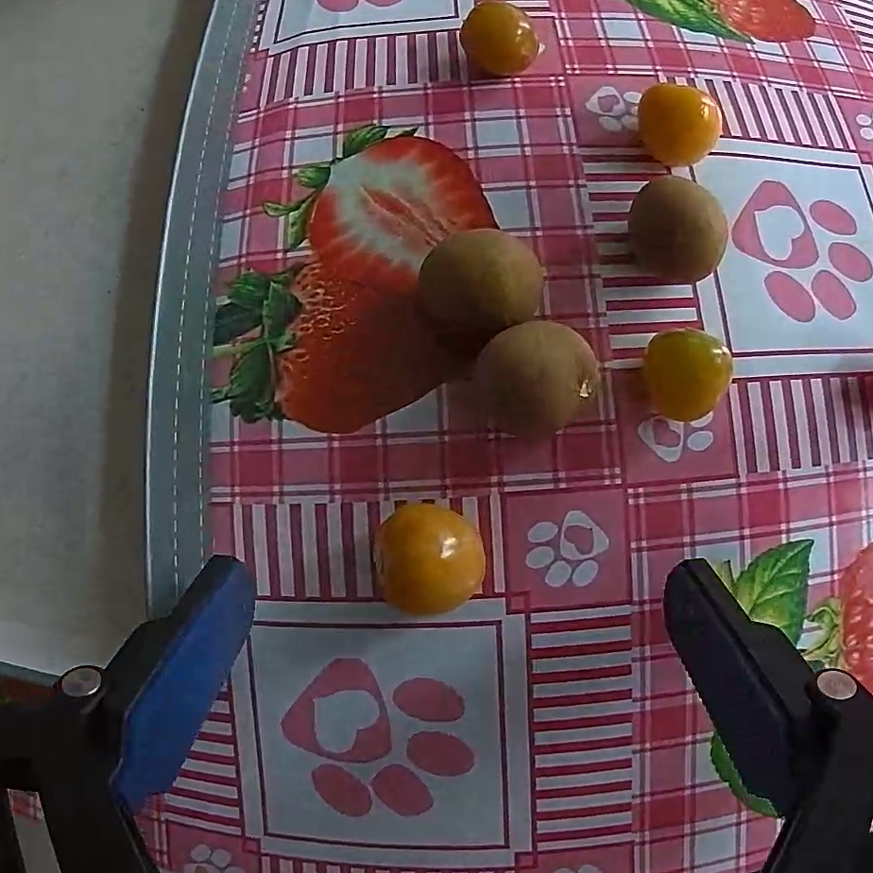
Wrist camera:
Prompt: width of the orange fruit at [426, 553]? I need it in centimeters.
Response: 2.3 centimeters wide.

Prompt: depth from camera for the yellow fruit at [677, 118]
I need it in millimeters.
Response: The camera is 130 millimeters from the yellow fruit at [677, 118].

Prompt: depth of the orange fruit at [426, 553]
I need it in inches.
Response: About 4.4 inches from the camera.

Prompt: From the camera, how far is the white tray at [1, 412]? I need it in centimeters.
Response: The depth is 14.3 centimeters.

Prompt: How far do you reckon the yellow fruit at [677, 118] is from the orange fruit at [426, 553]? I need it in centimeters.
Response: Somewhere around 12.2 centimeters.

